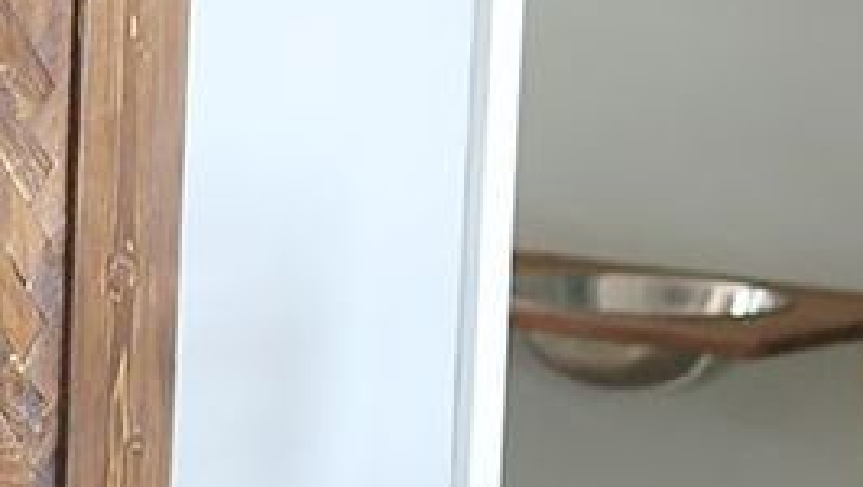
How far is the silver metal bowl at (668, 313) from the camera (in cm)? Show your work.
Edge pixels: (515, 270), (788, 307)
True span ~ 30.7 cm
Span in the image = sqrt((788 - 515)**2 + (307 - 270)**2) = 275 px
Focal length ~ 5270 px
Distance from the camera = focal length * true span / span in the image = 5270 * 30.7 / 275 = 588.3 cm
